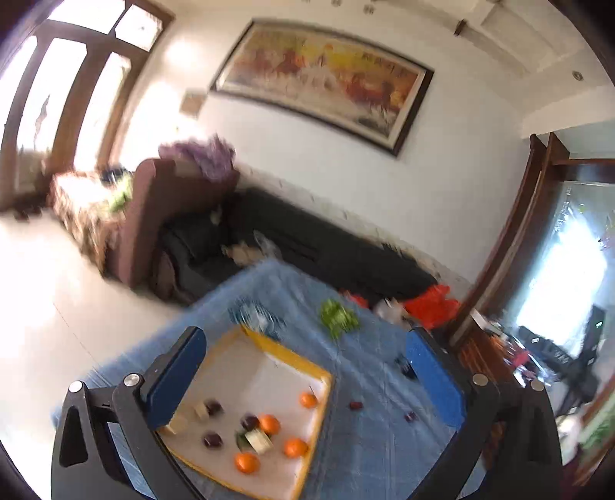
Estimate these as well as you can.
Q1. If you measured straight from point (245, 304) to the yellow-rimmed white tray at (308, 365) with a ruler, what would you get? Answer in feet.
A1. 0.8 ft.

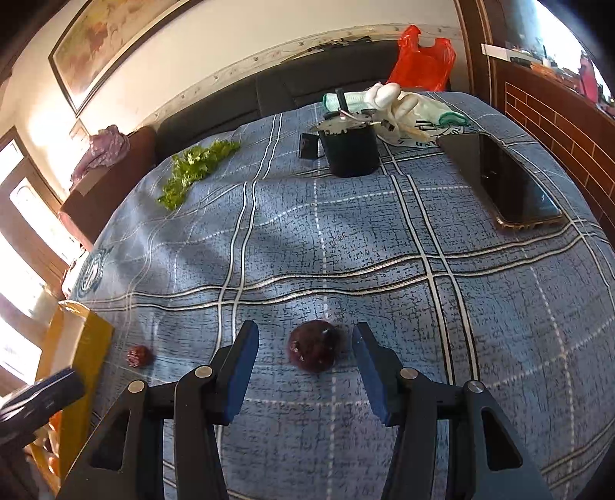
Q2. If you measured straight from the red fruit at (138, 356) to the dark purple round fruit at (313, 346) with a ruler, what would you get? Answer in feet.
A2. 0.5 ft.

